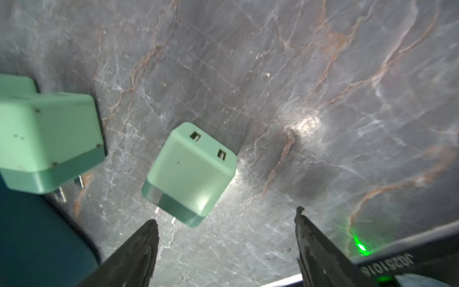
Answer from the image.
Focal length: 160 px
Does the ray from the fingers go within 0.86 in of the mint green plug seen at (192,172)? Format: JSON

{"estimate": false}

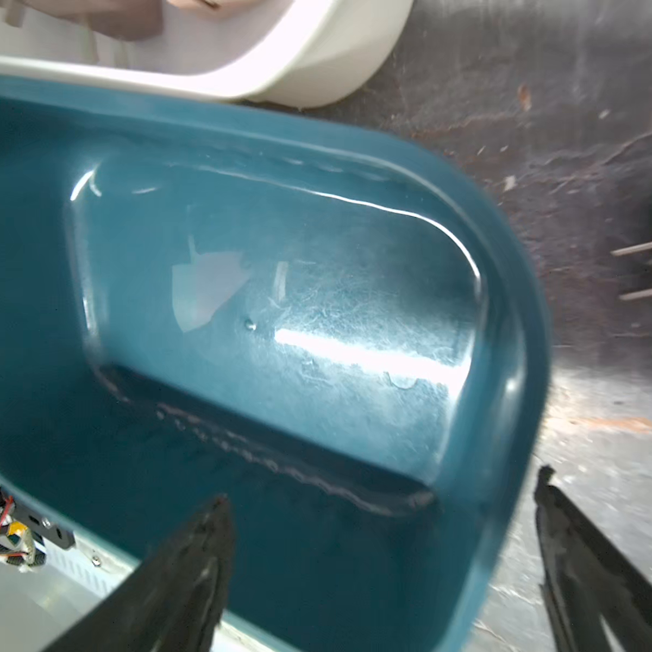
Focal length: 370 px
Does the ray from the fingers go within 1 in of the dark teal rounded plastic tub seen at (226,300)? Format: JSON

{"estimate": false}

